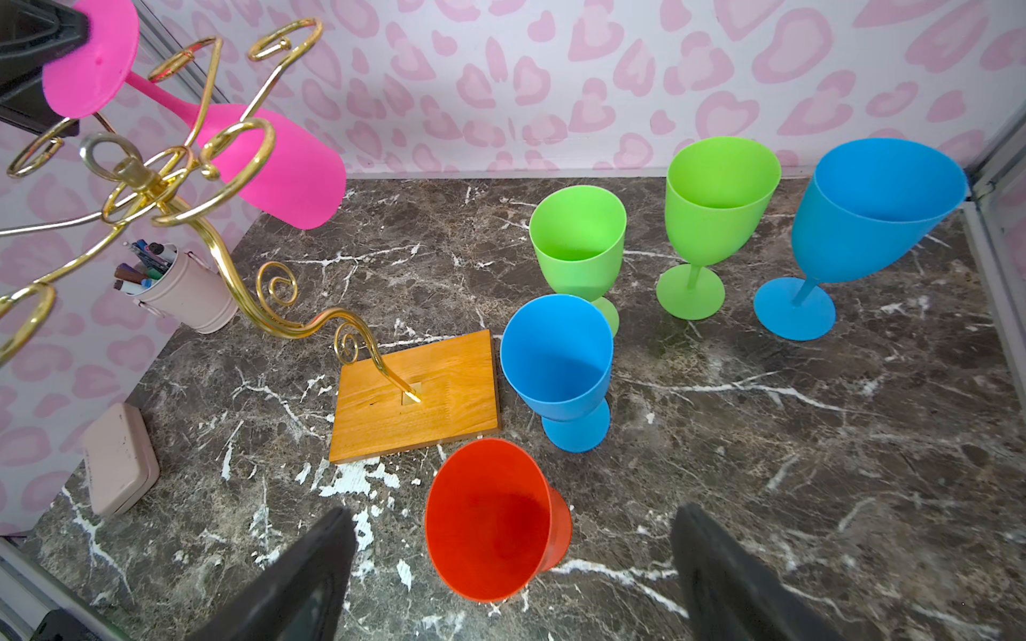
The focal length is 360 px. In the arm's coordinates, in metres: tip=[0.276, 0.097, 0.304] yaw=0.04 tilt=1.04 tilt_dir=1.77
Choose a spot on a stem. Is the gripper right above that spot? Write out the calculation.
Stem: pixel (796, 303)
Where the gripper would land: (589, 549)
Gap right in the picture ~ 0.249 m
Gap up in the picture ~ 0.210 m
Picture right, in the arm's axes = (cos(yaw), sin(yaw)) = (cos(0.04), sin(0.04)) = (0.999, 0.040)
Picture up, in the arm's axes = (-sin(yaw), cos(yaw)) = (-0.040, 0.999)
Move = gap right * picture right + gap up * picture up = 0.249 * (0.999, 0.040) + 0.210 * (-0.040, 0.999) = (0.240, 0.220) m
New position = tip + move = (0.276, 0.097) + (0.240, 0.220) = (0.516, 0.317) m
Length of the move = sqrt(0.240**2 + 0.220**2) = 0.326 m
Lined up (within 0.02 m)? 0.326 >= 0.02, so no
